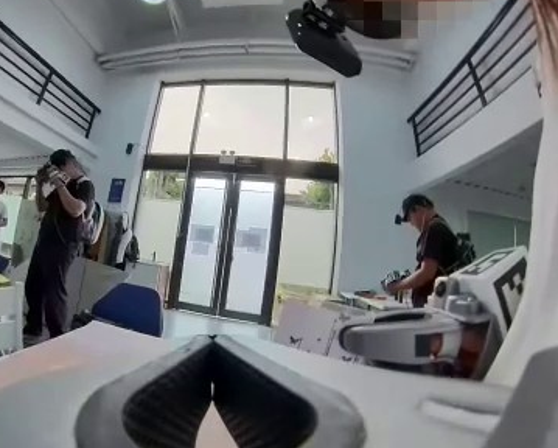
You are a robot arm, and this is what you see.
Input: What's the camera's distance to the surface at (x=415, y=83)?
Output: 405.9 cm
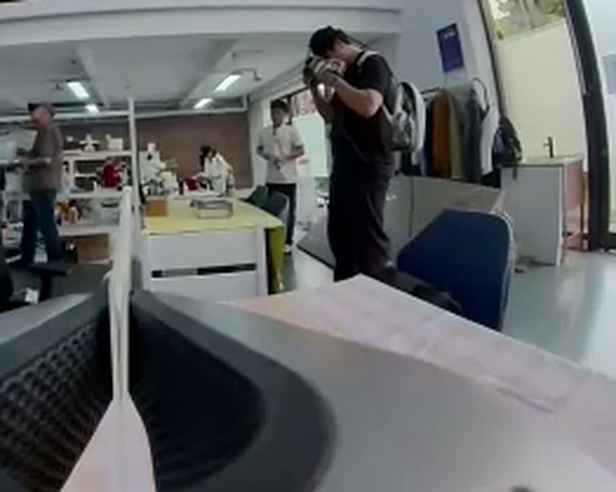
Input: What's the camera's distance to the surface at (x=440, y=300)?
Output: 111.0 cm
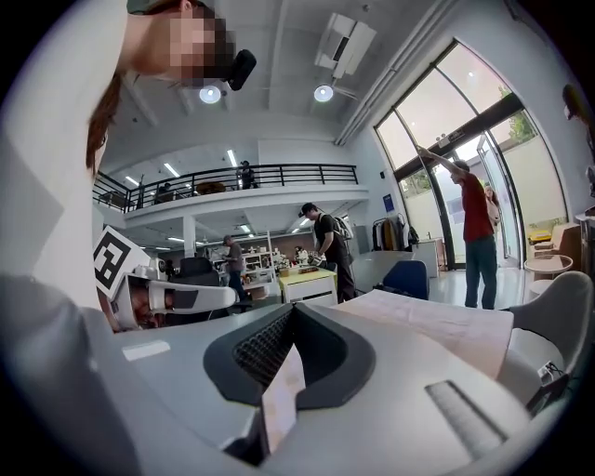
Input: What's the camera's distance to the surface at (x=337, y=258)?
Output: 194.5 cm
